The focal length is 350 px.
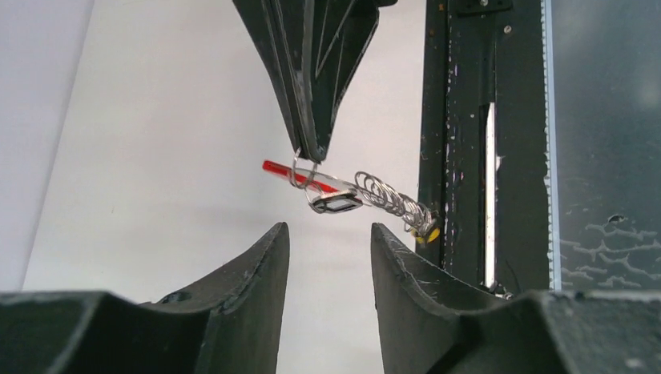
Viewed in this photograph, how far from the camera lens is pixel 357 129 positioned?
0.505m

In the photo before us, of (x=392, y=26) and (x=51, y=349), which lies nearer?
(x=51, y=349)

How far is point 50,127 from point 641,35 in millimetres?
972

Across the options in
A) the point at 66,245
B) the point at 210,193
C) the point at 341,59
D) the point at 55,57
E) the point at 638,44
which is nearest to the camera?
the point at 341,59

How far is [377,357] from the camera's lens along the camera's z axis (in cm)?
43.4

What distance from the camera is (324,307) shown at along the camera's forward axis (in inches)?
18.35

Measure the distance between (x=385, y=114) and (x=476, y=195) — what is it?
0.169 m

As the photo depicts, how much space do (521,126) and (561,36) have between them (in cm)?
13.1

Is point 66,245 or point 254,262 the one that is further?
point 66,245

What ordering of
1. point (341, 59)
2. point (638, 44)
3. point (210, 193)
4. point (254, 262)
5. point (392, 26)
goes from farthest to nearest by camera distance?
point (210, 193) → point (392, 26) → point (638, 44) → point (341, 59) → point (254, 262)

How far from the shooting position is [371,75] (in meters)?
0.517

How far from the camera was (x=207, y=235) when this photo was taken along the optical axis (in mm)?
542

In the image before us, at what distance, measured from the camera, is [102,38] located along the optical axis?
0.713 m

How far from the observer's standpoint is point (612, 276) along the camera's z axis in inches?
14.68

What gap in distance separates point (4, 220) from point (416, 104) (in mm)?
737

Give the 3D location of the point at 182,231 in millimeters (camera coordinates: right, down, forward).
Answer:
(-241, 72, 559)

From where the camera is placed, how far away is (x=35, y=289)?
625 millimetres

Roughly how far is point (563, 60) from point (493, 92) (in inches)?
3.58

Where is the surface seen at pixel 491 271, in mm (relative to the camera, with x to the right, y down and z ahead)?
(194, 101, 411)

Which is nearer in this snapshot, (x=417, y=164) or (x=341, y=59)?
(x=341, y=59)

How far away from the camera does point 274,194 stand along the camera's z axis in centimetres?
52.2

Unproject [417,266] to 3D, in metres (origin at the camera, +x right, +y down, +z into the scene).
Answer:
(0.024, 0.022, 0.096)

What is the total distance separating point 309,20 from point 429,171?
1.219ft
